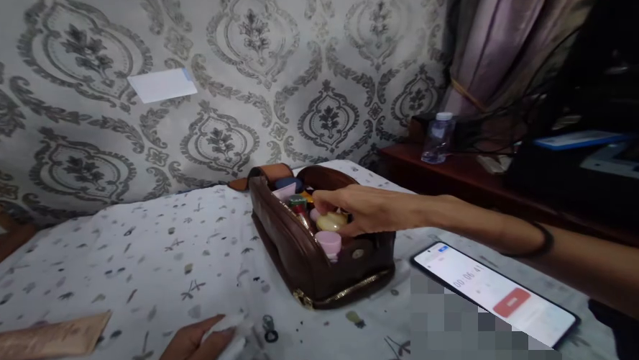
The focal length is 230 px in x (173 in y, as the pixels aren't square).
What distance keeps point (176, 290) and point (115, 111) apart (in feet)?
1.685

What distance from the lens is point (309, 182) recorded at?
0.518 m

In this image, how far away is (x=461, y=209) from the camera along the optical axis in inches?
9.40

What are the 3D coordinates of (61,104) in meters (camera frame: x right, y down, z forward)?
(-0.548, -0.211, 0.380)

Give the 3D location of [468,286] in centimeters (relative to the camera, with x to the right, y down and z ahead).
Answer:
(20.3, 19.4, 38.4)

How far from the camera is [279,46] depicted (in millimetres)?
507

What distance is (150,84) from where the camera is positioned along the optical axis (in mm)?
433

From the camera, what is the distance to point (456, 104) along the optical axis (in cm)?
89.0

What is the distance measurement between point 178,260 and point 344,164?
55.2 cm

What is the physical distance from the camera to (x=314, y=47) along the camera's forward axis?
1.804ft

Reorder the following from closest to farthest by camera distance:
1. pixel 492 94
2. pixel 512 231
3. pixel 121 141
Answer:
pixel 512 231 < pixel 121 141 < pixel 492 94

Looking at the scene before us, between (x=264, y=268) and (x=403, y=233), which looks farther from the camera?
(x=403, y=233)

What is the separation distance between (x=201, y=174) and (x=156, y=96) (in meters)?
0.306

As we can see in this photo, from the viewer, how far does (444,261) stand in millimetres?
417

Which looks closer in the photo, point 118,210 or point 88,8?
point 88,8

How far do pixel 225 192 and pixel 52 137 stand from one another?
43.5cm

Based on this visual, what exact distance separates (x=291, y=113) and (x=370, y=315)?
0.591m

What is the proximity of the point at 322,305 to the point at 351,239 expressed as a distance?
0.133m

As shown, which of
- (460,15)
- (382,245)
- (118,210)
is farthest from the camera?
(460,15)

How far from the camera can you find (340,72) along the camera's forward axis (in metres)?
0.627

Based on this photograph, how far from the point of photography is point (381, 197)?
0.879ft

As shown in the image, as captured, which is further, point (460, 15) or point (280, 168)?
point (460, 15)

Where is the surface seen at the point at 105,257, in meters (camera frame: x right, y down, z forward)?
(-0.454, 0.220, 0.436)
